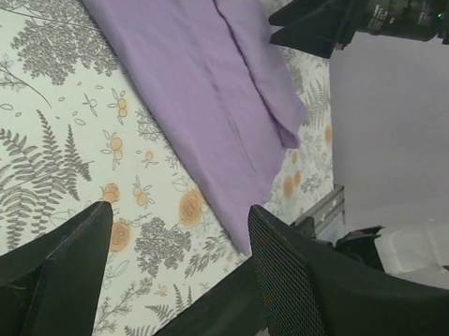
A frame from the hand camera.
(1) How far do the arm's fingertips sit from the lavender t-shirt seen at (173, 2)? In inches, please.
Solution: About 11.2in.
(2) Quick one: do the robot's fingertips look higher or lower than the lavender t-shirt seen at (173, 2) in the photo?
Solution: Lower.
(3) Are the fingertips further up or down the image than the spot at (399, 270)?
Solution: Up.
